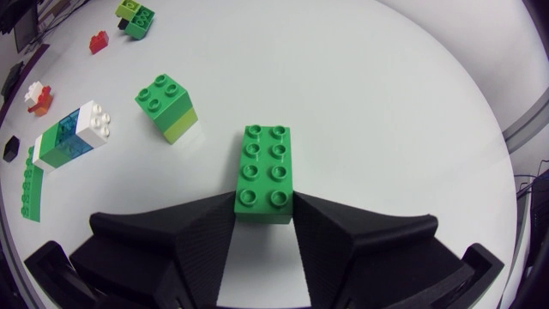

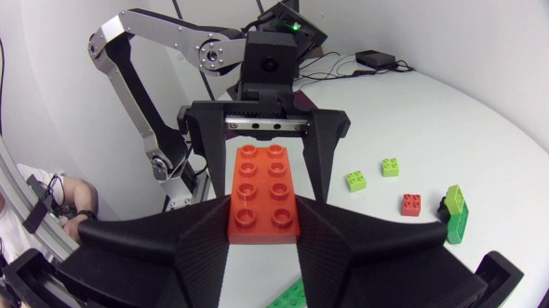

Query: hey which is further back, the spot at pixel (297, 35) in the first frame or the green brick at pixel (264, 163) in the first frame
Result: the spot at pixel (297, 35) in the first frame
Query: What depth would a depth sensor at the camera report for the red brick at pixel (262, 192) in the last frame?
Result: 10.5cm
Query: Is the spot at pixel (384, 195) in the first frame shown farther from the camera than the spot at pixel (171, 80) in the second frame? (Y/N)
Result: N
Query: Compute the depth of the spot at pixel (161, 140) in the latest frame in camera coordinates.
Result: 37.9cm
